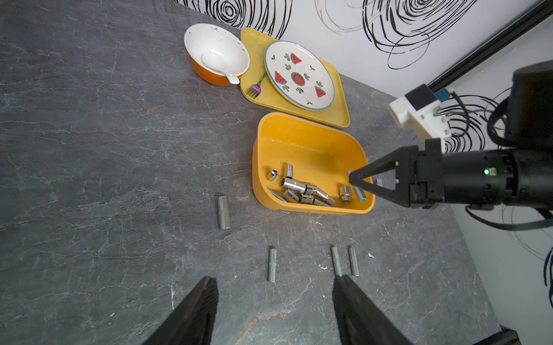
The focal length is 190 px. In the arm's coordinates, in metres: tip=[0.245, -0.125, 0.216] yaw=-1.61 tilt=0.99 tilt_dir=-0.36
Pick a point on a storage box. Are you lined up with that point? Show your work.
Storage box: pixel (302, 141)
Spot straight below the gripper: (208, 278)
Offset right in the picture ≈ 0.156 m
Offset up in the picture ≈ 0.242 m
Picture right, in the arm's axes = (cos(yaw), sin(yaw)) = (cos(-1.61), sin(-1.61)) = (-0.039, -0.999)
Picture up, in the arm's axes = (-sin(yaw), cos(yaw)) = (0.999, -0.039)
Move = offset right × picture right + offset up × picture up = 0.156 × (-0.039, -0.999) + 0.242 × (0.999, -0.039) = (0.236, -0.165) m
Target = tip + move = (0.245, -0.125) + (0.236, -0.165) = (0.481, -0.290) m
Distance to move = √(0.236² + (-0.165)²) = 0.288 m
Lined up (within 0.02 m)? 0.288 ≥ 0.02, so no
